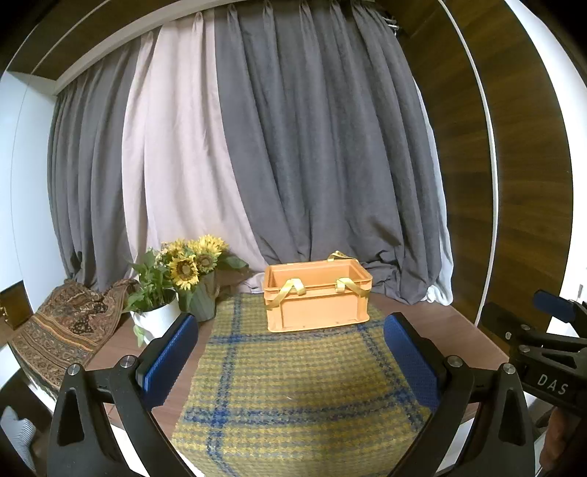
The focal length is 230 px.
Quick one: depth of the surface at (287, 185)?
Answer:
716 mm
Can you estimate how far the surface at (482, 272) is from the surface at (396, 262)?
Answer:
344 mm
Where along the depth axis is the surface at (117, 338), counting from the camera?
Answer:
540 mm
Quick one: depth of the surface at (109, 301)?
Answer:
651 mm
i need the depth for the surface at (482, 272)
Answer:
458 mm
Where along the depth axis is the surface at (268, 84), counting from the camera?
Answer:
602 mm
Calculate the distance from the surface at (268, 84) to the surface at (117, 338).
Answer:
982 mm
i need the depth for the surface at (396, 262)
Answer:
768 mm
